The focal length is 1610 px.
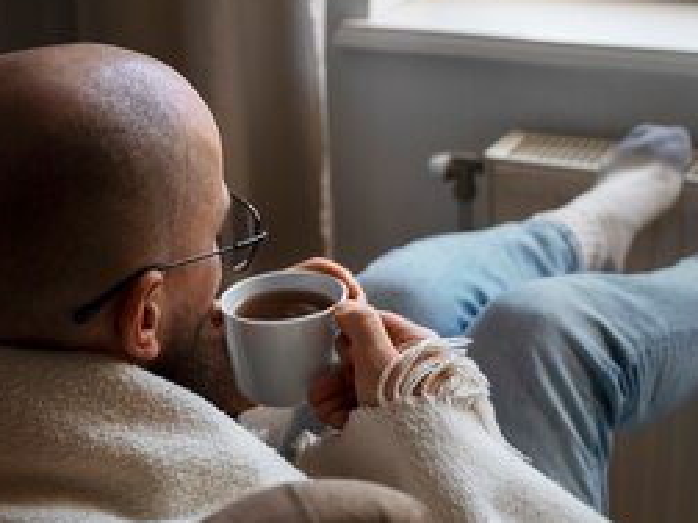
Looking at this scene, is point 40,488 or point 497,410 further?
point 497,410

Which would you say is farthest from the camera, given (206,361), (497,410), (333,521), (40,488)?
(497,410)

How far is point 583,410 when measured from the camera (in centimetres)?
146

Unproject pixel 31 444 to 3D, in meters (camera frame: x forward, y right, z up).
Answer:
(0.90, -0.18, -0.10)

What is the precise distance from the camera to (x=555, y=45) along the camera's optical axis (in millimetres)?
1866

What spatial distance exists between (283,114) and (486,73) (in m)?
0.25

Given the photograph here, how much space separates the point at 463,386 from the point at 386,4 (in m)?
0.99

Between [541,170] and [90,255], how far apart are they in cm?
97

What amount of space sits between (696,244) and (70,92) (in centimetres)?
104

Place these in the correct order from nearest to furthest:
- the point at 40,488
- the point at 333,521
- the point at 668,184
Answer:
the point at 333,521
the point at 40,488
the point at 668,184

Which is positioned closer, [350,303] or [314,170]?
[350,303]

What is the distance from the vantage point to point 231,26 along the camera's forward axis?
6.01 ft

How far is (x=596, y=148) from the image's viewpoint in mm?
1864

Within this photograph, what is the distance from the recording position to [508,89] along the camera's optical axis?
194 centimetres

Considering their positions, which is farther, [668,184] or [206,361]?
[668,184]

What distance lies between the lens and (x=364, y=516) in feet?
2.18

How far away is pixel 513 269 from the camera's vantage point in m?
1.66

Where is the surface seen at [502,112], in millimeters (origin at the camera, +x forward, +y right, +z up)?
(1952, 186, 181)

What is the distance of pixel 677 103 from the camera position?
186 cm

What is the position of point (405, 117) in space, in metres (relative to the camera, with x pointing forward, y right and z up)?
(2.00, 0.07, 0.18)

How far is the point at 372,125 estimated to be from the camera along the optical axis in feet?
6.61

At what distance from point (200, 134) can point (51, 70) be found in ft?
0.34

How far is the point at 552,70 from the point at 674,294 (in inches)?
15.8
